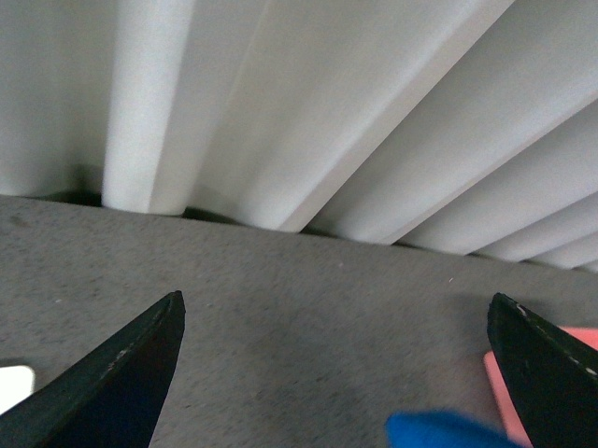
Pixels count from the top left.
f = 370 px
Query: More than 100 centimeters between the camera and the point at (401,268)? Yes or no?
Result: No.
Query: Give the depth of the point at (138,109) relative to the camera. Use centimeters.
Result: 27 centimeters.
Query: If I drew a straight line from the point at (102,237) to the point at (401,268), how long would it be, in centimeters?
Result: 39 centimeters.
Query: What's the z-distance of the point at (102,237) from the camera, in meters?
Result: 0.37 meters.
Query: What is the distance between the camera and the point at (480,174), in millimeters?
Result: 382 millimeters.
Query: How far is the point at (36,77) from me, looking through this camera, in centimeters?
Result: 26 centimeters.
